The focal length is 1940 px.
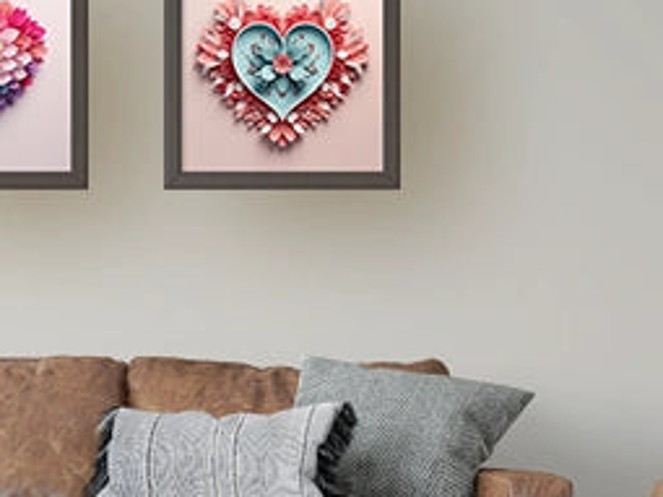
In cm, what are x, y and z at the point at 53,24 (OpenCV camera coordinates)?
(-70, -57, 488)

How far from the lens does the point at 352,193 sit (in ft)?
16.5

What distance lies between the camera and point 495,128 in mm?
5081

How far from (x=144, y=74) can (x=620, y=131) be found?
4.06 feet

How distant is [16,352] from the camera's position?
4907mm

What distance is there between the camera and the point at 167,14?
4898mm

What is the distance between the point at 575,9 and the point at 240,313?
1.17 m

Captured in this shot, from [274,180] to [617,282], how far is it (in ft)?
3.06

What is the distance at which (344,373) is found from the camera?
4481mm

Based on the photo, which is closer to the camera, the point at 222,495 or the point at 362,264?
the point at 222,495

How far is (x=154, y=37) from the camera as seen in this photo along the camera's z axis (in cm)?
501

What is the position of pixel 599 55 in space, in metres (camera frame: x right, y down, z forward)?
(0.69, -0.50, 5.12)

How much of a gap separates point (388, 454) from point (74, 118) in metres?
1.24

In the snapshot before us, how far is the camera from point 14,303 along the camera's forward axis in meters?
4.92

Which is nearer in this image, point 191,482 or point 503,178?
point 191,482

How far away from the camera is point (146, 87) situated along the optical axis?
500cm

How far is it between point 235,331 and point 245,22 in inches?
31.0

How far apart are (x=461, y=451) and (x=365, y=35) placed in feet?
3.95

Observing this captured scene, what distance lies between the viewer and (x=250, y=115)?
491 centimetres

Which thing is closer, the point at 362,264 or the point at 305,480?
the point at 305,480

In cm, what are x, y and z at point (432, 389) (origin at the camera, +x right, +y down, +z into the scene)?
(23, 32, 440)
